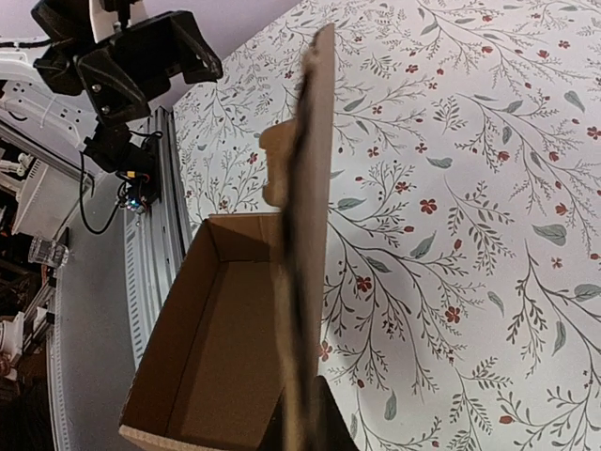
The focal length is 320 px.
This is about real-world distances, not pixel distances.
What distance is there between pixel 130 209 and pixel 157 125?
0.788 ft

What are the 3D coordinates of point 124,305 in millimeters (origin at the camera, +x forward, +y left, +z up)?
(472, 299, -138)

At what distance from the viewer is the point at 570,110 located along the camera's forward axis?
238mm

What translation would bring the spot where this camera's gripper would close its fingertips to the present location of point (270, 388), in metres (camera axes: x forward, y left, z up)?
(0.089, 0.021, -0.050)

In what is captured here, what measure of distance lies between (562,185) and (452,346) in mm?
178

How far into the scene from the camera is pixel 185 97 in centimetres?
65.7

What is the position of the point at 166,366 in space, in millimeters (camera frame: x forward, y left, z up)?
(181, 87, -92)

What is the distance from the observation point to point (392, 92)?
0.363 meters

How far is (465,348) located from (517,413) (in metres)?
0.074

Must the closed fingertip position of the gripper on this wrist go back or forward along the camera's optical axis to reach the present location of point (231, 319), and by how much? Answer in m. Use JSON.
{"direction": "forward", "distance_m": 0.132}

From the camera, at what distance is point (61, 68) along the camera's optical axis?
0.251m

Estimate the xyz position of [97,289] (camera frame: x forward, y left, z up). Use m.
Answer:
(0.546, 0.412, -0.132)

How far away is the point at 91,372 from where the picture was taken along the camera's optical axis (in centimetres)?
46.4

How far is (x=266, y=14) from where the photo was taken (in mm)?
618

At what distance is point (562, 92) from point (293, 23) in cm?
50.6

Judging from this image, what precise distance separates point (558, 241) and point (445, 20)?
34.7cm

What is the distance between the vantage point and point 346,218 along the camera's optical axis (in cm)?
32.9

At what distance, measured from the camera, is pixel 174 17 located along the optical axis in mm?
209

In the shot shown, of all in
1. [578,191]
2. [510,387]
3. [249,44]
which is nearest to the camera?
[510,387]

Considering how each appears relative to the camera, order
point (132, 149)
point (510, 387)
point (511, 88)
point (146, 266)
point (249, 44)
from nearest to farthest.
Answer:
point (510, 387) < point (511, 88) < point (146, 266) < point (132, 149) < point (249, 44)

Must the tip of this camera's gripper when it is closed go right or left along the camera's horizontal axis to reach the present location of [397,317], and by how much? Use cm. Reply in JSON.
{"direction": "right", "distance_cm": 8.2}

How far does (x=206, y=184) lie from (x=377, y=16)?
15.43 inches

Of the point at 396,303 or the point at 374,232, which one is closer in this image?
the point at 396,303

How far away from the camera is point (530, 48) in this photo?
0.284 metres

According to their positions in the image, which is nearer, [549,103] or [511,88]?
[549,103]

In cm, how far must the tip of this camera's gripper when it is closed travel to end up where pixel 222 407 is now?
11.3

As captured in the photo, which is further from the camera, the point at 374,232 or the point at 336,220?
the point at 336,220
